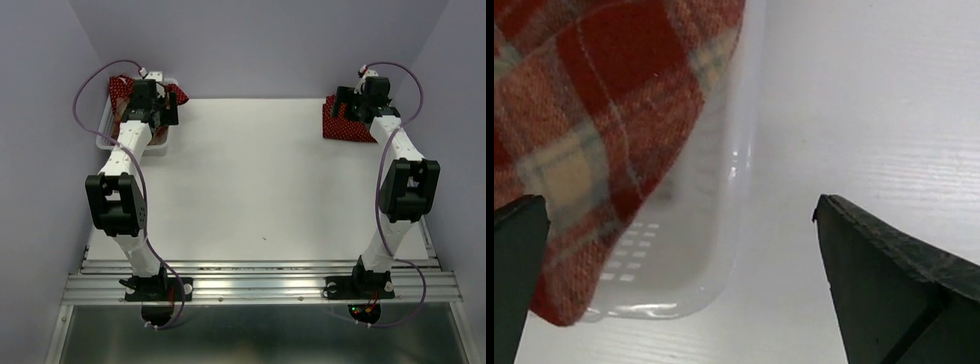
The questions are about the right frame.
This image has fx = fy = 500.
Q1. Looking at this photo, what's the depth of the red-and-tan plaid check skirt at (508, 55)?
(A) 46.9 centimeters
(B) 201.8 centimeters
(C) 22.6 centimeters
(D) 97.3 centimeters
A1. (C) 22.6 centimeters

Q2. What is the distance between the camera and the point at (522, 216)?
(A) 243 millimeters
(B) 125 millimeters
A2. (B) 125 millimeters

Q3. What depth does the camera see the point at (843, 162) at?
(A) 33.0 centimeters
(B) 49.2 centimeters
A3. (A) 33.0 centimeters

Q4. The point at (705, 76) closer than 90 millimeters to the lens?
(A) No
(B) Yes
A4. (A) No

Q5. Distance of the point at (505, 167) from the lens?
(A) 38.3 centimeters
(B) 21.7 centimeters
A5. (B) 21.7 centimeters

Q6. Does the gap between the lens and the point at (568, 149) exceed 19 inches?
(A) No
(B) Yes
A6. (A) No

